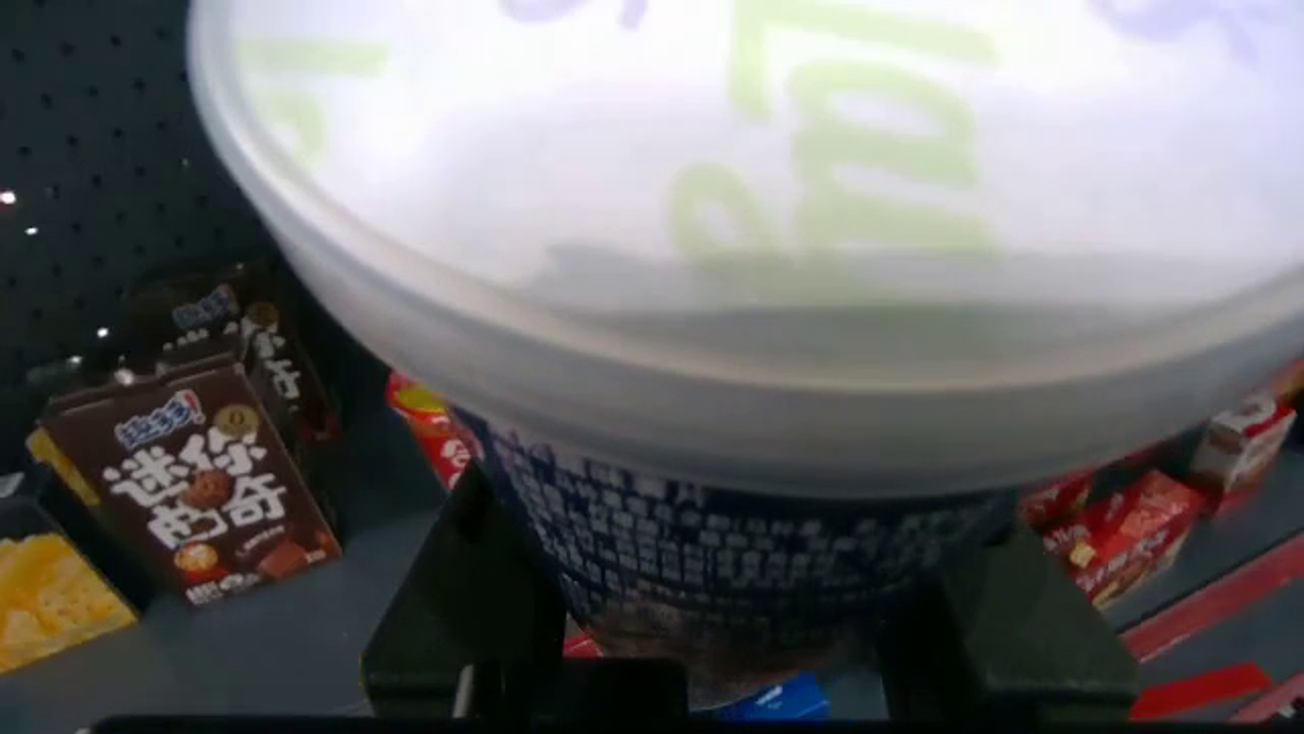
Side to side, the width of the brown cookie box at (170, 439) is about 9 cm.
